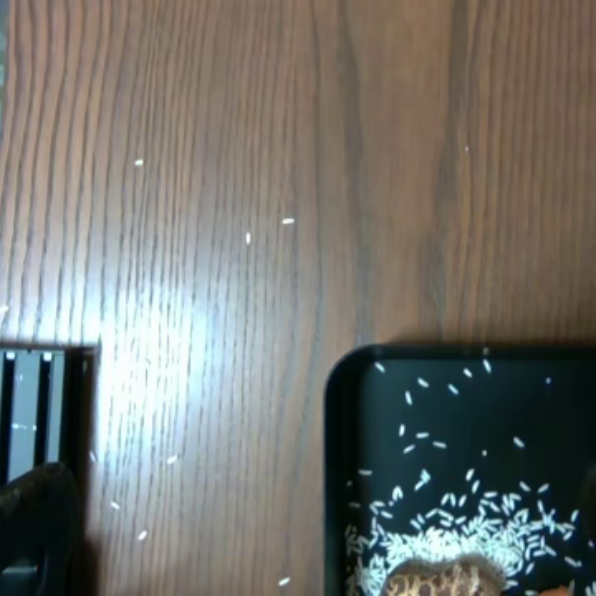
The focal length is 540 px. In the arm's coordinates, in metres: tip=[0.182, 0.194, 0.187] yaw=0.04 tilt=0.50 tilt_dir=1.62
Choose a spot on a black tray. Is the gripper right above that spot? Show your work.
Black tray: pixel (568, 398)
Going straight down, the gripper lands at: (331, 385)
Offset right in the image ≈ 0.127 m
Offset up in the image ≈ -0.010 m
Image right, in the arm's axes = (cos(yaw), sin(yaw)) = (cos(0.04), sin(0.04)) = (0.999, 0.040)
Image up, in the arm's axes = (-sin(yaw), cos(yaw)) = (-0.040, 0.999)
Move = offset right · image right + offset up · image up = 0.127 · (0.999, 0.040) + (-0.010) · (-0.040, 0.999) = (0.127, -0.005) m
Target = tip + move = (0.182, 0.194) + (0.127, -0.005) = (0.309, 0.189) m
Distance to move = √(0.127² + (-0.005)²) = 0.127 m
Lined up (within 0.02 m)? 0.127 ≥ 0.02, so no
